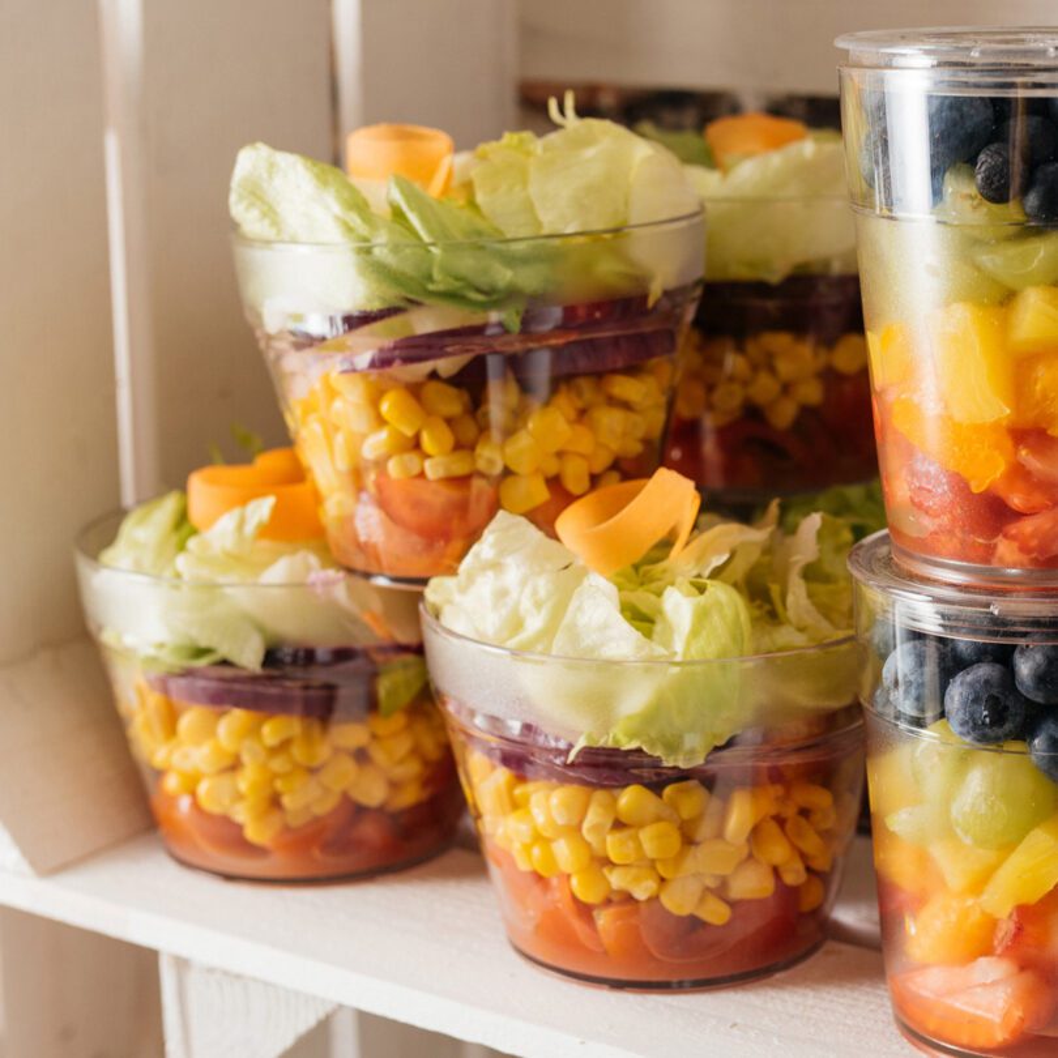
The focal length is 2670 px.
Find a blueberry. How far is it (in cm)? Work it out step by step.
Position in the image: (985, 704)
Opposite edges: (959, 673), (1012, 737)
Size in pixels = √((1012 − 959)² + (737 − 673)²) = 83 px
Real size ≈ 1.6 cm
Depth = focal length × real size ÷ size in pixels = 2670 × 1.6 ÷ 83 = 51.5 cm
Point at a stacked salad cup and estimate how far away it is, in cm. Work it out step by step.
Position in the image: (776, 321)
Opposite edges: (764, 502), (776, 118)
Size in pixels = √((776 − 764)² + (502 − 118)²) = 384 px
Real size ≈ 9.4 cm
Depth = focal length × real size ÷ size in pixels = 2670 × 9.4 ÷ 384 = 65.4 cm
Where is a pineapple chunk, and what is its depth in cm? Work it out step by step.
Position in the image: (972, 362)
Opposite edges: (960, 302), (984, 421)
Size in pixels = √((984 − 960)² + (421 − 302)²) = 121 px
Real size ≈ 2.3 cm
Depth = focal length × real size ÷ size in pixels = 2670 × 2.3 ÷ 121 = 50.8 cm
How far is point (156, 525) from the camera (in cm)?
66.7
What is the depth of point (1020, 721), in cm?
51.1
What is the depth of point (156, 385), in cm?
71.5
